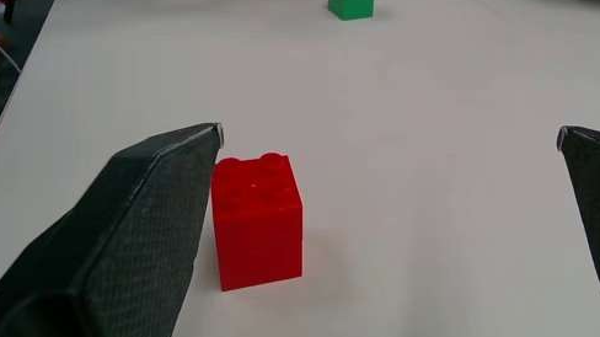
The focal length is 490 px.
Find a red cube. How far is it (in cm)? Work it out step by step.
Pixel: (257, 202)
Edge pixels: (251, 161), (266, 281)
Span in the image = sqrt((266 - 251)**2 + (281 - 161)**2) = 121 px
Actual span ~ 4.5 cm
Depth = focal length * actual span / span in the image = 490 * 4.5 / 121 = 18.2 cm
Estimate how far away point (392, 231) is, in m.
0.216
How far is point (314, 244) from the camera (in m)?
0.206
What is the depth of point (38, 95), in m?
0.286
